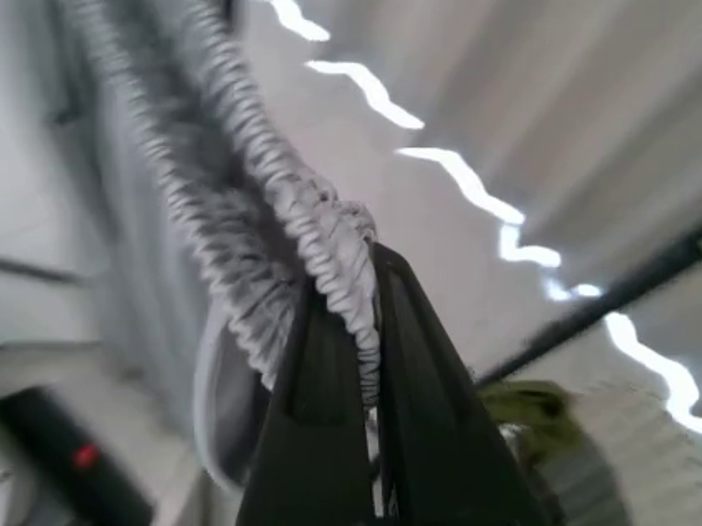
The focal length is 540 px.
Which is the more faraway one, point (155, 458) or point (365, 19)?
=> point (365, 19)
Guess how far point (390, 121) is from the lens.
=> 5.5 ft
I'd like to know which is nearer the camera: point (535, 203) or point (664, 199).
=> point (664, 199)
